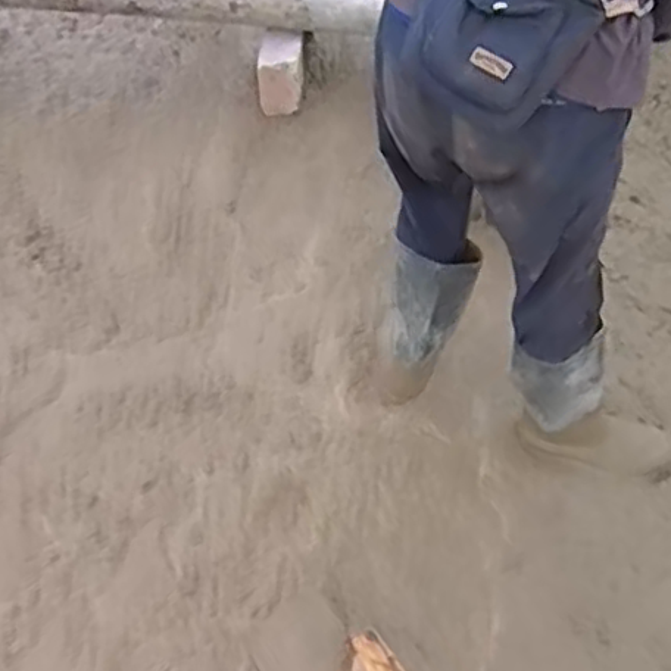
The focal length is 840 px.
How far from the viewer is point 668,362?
1.84m

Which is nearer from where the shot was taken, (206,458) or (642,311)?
(206,458)

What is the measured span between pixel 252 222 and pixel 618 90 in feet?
4.05

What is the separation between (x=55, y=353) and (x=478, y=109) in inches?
45.89

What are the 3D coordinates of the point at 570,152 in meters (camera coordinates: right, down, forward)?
(0.288, -0.225, 1.023)

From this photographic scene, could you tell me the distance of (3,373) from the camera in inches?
68.88

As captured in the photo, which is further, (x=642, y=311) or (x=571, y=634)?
(x=642, y=311)

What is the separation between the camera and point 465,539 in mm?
1599

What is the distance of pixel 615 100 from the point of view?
973 mm

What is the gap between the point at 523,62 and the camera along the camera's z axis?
2.961 ft

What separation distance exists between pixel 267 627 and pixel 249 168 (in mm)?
1177

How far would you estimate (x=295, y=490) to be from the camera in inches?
65.12

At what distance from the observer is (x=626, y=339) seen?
6.146 feet

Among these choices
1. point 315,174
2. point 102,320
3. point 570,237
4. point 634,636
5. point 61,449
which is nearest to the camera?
point 570,237

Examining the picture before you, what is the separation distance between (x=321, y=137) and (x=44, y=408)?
3.243 ft

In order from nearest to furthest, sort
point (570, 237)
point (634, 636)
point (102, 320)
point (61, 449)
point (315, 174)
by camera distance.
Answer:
point (570, 237) < point (634, 636) < point (61, 449) < point (102, 320) < point (315, 174)

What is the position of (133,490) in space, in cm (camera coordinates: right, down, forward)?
(-38.6, 29.5, 162.4)

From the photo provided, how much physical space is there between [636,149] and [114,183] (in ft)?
4.45

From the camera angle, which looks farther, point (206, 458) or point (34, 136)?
point (34, 136)

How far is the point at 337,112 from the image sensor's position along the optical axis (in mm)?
2217

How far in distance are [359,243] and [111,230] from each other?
59.6 centimetres

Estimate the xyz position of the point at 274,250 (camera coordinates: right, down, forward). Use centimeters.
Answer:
(-14.6, -20.3, 201.4)

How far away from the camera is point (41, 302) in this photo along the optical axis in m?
1.87
